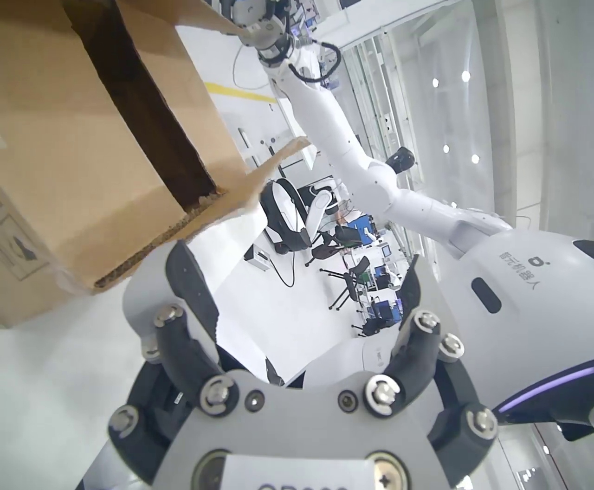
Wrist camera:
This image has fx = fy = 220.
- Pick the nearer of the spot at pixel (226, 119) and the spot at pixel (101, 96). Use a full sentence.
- Between the spot at pixel (226, 119) and the spot at pixel (101, 96), the lens is nearest to the spot at pixel (101, 96).
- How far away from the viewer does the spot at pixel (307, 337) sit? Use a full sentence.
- The image puts the spot at pixel (307, 337) at a depth of 230 centimetres.
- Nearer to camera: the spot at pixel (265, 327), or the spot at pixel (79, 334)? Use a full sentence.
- Of the spot at pixel (79, 334) and the spot at pixel (265, 327), the one nearer the lens is the spot at pixel (79, 334).
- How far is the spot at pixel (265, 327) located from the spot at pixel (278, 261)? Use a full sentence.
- The Euclidean distance from the spot at pixel (265, 327) to the spot at pixel (278, 261) measures 70 centimetres.
